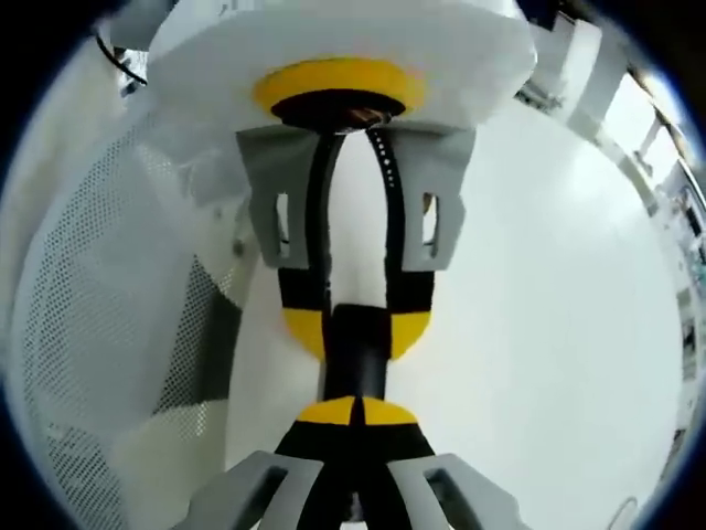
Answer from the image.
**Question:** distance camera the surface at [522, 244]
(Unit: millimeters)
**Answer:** 190 mm

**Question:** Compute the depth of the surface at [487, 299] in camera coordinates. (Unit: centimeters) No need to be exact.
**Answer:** 17 cm

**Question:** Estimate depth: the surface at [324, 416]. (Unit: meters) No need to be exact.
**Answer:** 0.08 m

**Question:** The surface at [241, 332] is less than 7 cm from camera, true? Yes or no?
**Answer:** no

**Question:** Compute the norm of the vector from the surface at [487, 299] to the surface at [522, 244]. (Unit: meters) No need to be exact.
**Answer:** 0.08 m

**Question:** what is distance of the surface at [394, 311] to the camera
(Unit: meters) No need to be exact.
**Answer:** 0.12 m

